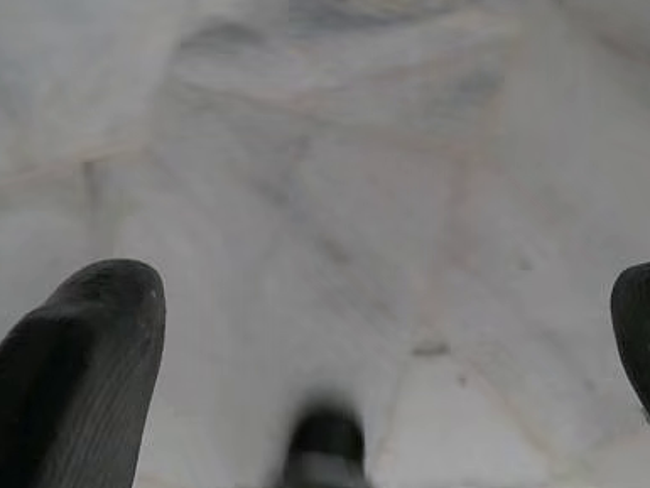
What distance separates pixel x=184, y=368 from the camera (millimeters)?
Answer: 658
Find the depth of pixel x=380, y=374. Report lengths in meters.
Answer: 0.659
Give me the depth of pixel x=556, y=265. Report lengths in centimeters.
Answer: 68.2
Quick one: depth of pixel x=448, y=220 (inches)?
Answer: 26.6
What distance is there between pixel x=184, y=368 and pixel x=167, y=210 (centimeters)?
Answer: 15.8
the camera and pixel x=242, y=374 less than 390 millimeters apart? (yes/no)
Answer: no
